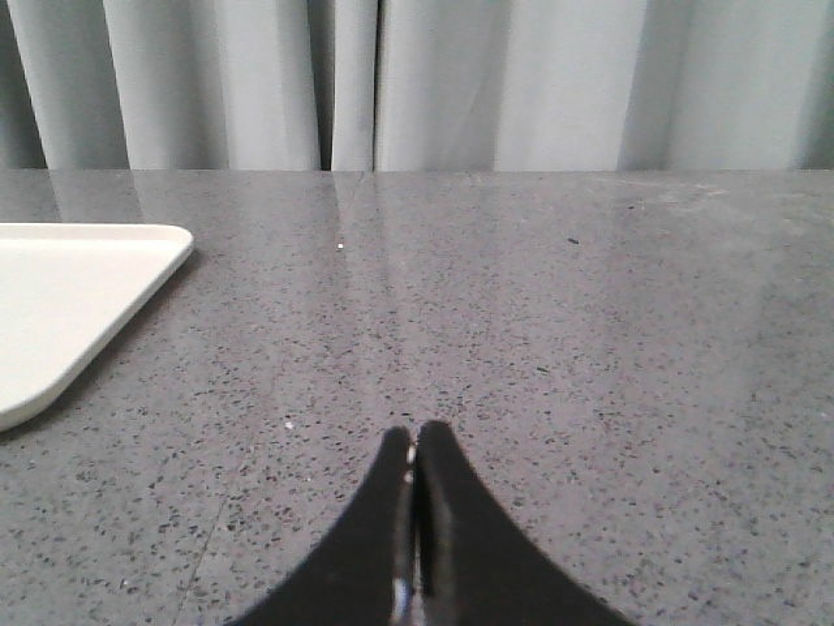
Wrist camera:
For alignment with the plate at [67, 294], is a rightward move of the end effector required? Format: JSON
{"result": false}
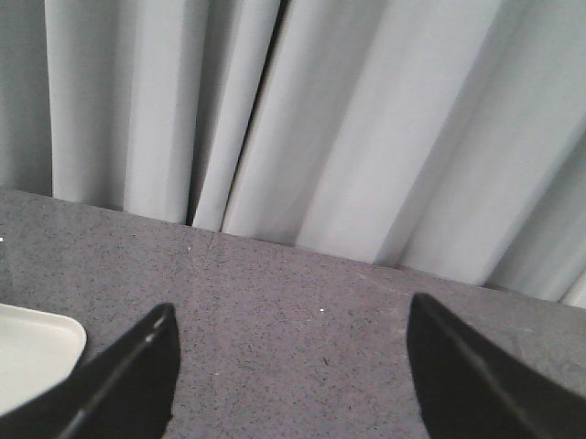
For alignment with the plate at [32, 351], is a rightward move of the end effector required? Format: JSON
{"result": false}
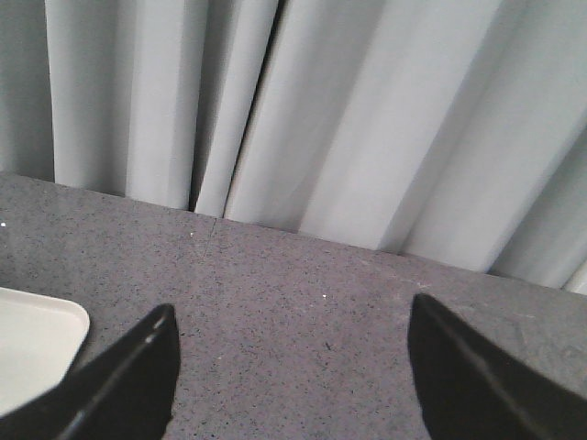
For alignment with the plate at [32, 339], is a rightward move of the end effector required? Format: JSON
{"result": false}
